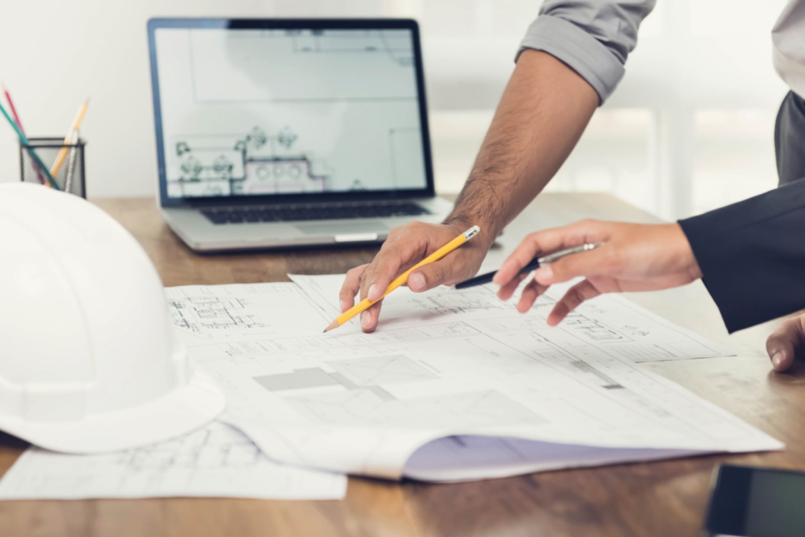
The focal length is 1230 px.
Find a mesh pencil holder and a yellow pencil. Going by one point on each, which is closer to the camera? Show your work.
Mesh pencil holder: at (50, 158), depth ~ 148.4 cm
Yellow pencil: at (405, 277), depth ~ 119.4 cm
Compare the depths: 119.4 < 148.4
Closer to the camera: yellow pencil
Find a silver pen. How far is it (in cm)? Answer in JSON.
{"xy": [531, 265], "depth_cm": 108.2}
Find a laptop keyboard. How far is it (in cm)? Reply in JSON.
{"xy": [309, 212], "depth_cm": 161.9}
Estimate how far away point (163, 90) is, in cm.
163.1
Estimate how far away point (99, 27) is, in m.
1.849
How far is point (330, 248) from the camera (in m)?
1.523
